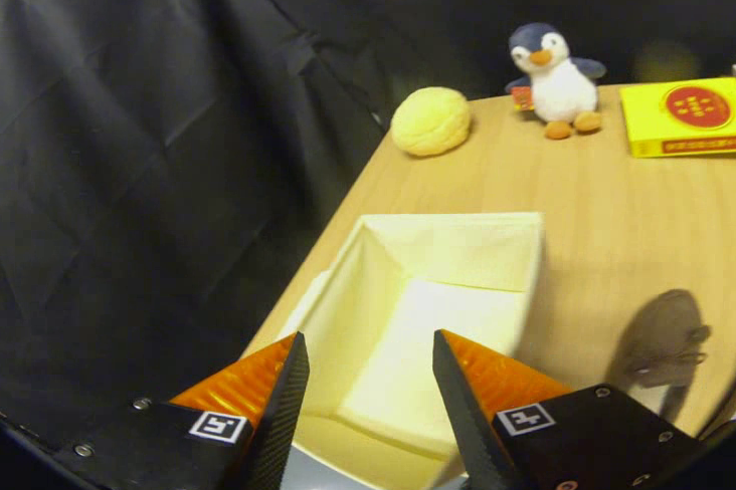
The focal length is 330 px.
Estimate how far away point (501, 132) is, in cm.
59.1
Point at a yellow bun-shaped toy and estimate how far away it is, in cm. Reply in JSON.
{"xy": [430, 117], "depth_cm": 58.3}
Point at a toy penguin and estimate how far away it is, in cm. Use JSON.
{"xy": [565, 92], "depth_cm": 44.9}
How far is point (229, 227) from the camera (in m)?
0.84
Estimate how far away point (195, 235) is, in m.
0.77
